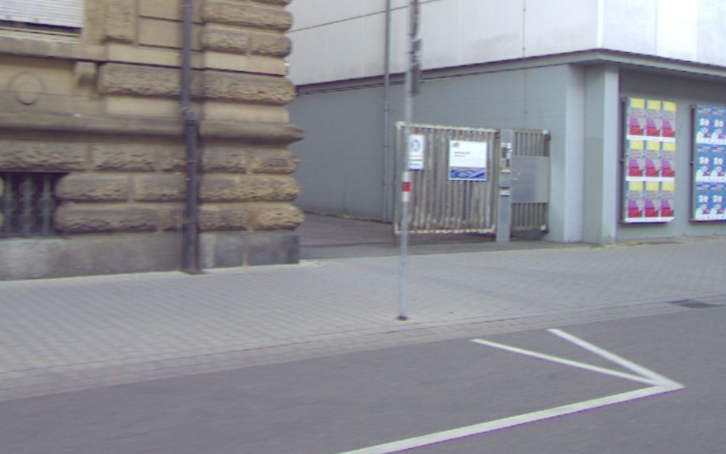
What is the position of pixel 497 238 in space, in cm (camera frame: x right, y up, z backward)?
(243, -17, -1585)

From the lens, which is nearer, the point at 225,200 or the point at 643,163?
the point at 225,200

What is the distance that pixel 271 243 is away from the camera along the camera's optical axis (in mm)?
11707

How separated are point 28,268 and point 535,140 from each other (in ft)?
36.7

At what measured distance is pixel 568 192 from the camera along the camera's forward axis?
17.5 m

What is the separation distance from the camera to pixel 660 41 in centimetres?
1776

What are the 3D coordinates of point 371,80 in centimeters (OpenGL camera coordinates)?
(19, 367, -2126)

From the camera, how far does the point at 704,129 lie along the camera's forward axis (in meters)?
20.4

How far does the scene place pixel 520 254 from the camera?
13.8 m

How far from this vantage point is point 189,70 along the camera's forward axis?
35.7 feet

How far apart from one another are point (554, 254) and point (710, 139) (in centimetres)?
834

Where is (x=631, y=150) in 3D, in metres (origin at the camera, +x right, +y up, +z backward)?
(5.61, 1.62, -18.55)

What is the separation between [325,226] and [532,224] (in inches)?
170

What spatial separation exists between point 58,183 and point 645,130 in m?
13.4

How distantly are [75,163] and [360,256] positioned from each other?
4551 millimetres

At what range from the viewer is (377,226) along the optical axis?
17336 mm

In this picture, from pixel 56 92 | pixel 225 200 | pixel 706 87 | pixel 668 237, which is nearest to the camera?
pixel 56 92

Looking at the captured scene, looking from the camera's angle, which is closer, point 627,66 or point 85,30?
point 85,30

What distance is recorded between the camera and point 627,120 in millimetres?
18422

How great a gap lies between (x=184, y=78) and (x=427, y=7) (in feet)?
33.0

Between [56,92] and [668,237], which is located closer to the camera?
[56,92]

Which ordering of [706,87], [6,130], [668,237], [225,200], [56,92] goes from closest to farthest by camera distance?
[6,130] → [56,92] → [225,200] → [668,237] → [706,87]

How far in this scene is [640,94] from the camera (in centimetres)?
1859
